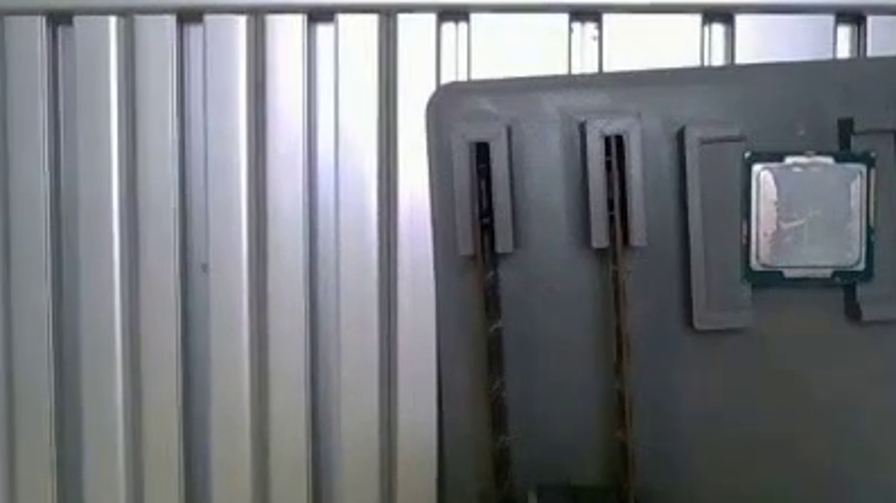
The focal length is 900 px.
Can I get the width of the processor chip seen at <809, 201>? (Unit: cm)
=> 3.5 cm
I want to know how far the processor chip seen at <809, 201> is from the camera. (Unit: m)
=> 0.247 m
